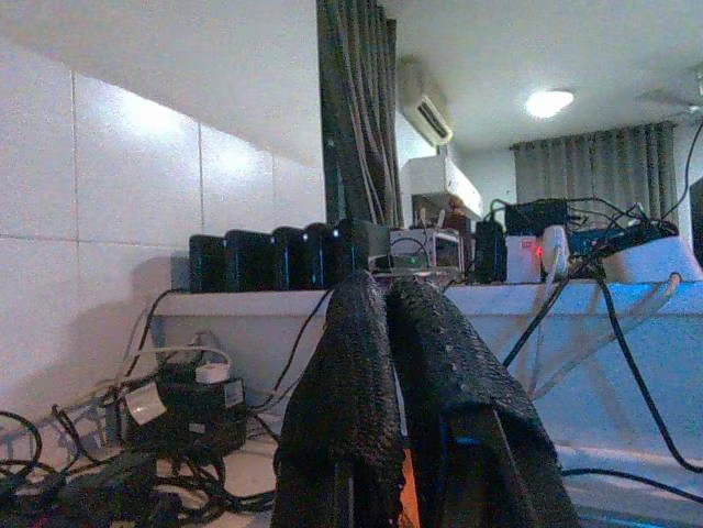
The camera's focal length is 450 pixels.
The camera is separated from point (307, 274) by 76.0 cm.
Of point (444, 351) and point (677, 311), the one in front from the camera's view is point (444, 351).
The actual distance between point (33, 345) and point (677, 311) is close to 82.6 cm.
